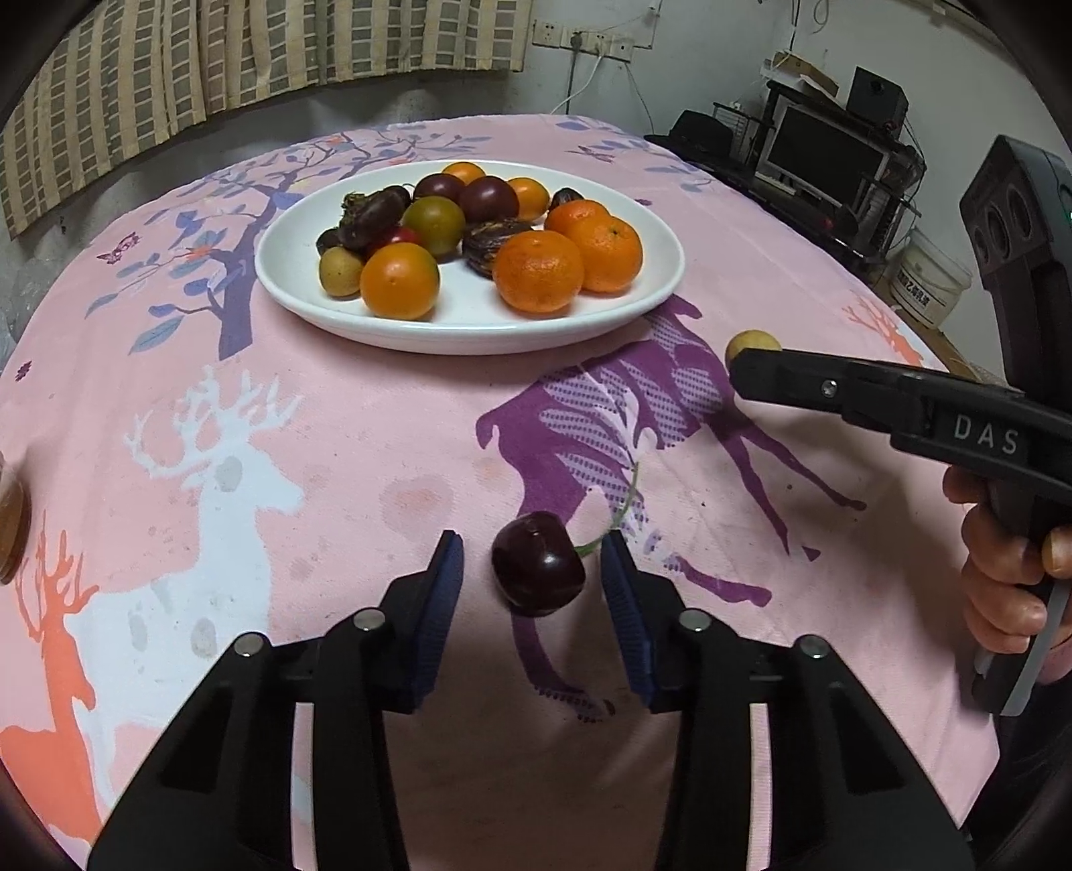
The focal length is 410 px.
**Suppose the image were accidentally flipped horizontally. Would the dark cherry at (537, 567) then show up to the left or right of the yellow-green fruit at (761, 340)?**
Right

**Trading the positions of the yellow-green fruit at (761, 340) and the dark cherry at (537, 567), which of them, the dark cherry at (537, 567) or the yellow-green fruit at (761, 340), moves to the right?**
The dark cherry

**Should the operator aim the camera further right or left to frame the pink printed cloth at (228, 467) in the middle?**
Left

